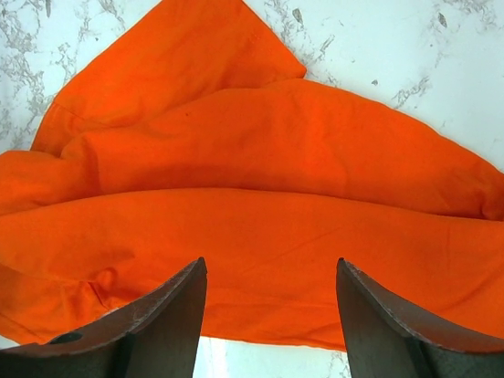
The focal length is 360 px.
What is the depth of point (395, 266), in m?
0.28
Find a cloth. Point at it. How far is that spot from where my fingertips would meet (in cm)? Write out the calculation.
Where the fingertips would meet: at (270, 269), depth ~ 14.9 cm
Cloth: at (190, 146), depth ~ 31.1 cm
Forward = object depth - fingertip depth = 31.1 - 14.9 = 16.2 cm
Right of the fingertips ~ -7.2 cm
Down from the fingertips ~ -8.5 cm
Total distance = sqrt(forward**2 + right**2 + down**2) = sqrt(16.2**2 + (-7.2)**2 + (-8.5)**2) = 19.7 cm
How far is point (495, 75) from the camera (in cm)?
30.5
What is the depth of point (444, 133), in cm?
30.6
